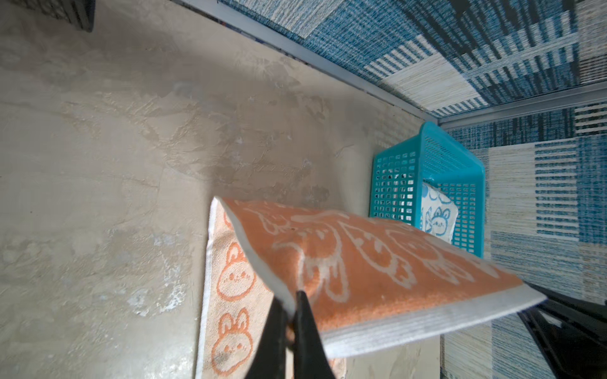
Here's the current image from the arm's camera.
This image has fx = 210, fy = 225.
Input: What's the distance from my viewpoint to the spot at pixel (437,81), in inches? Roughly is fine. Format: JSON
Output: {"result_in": 18}
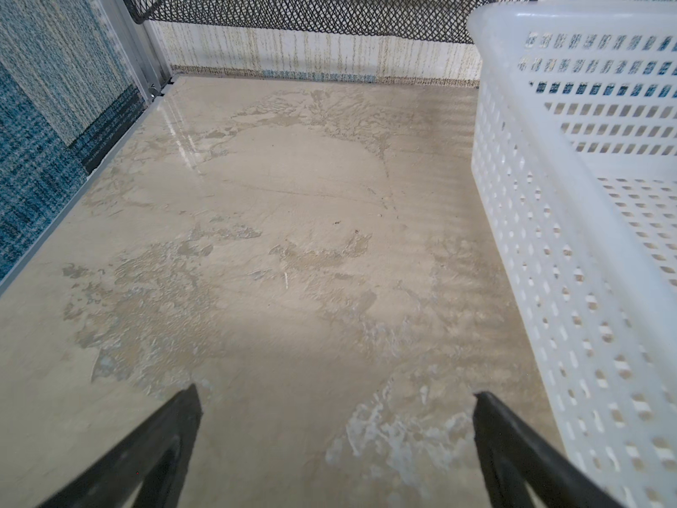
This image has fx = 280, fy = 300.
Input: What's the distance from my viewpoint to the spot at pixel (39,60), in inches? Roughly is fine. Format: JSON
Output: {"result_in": 10}
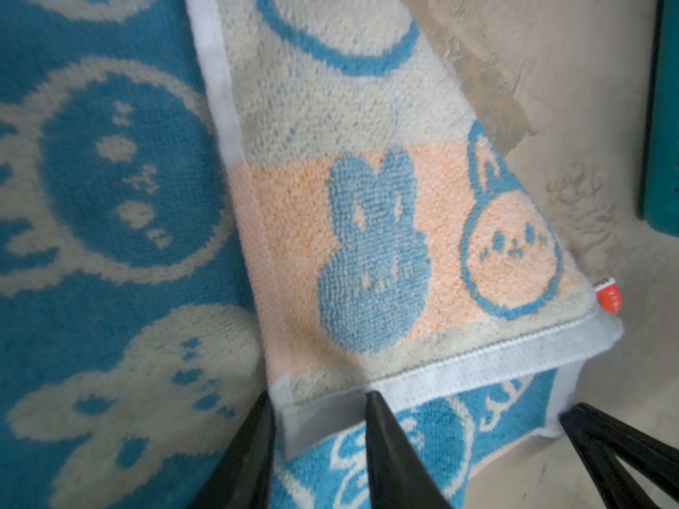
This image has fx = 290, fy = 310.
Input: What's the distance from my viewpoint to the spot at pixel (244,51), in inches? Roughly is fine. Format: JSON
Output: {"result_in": 3}
